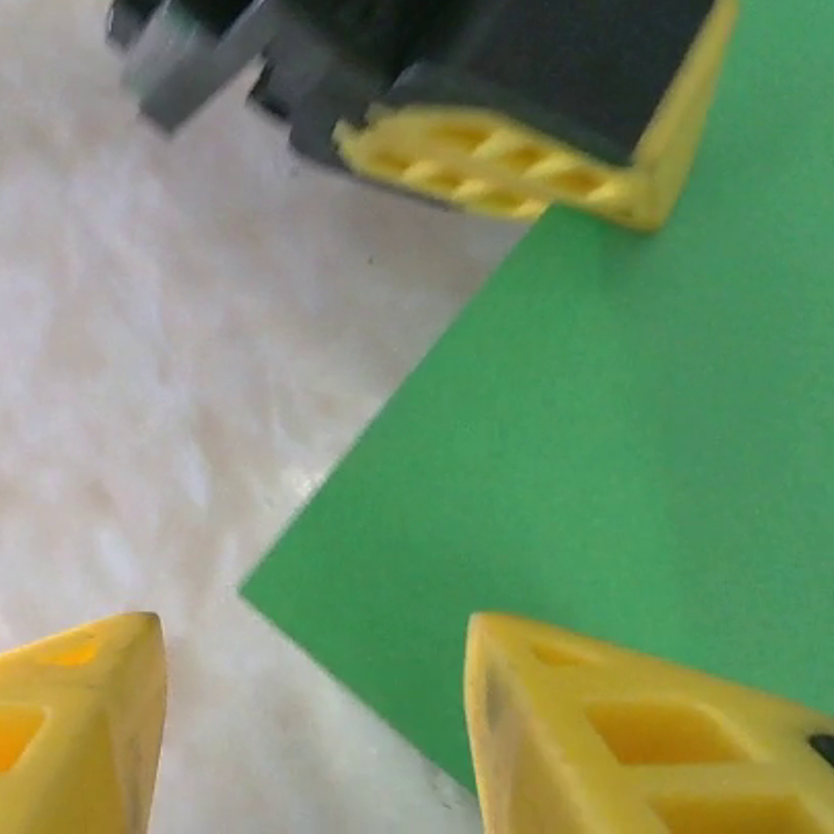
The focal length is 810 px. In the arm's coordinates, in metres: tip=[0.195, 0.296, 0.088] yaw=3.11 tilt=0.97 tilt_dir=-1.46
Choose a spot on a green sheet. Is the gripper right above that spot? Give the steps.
Green sheet: pixel (678, 443)
Going straight down, the gripper lands at: (356, 683)
Error right in the picture: about 0.057 m
Error up in the picture: about 0.040 m
Picture right, in the arm's axes = (cos(yaw), sin(yaw)) = (cos(3.11), sin(3.11)) = (-1.000, 0.032)
Picture up, in the arm's axes = (-sin(yaw), cos(yaw)) = (-0.032, -1.000)
Move = error right * picture right + error up * picture up = 0.057 * (-1.000, 0.032) + 0.040 * (-0.032, -1.000) = (-0.058, -0.038) m
Target = tip + move = (0.195, 0.296) + (-0.058, -0.038) = (0.137, 0.258) m
Length of the move = sqrt((-0.058)^2 + (-0.038)^2) = 0.069 m
Lined up (within 0.02 m)? 0.069 >= 0.02, so no
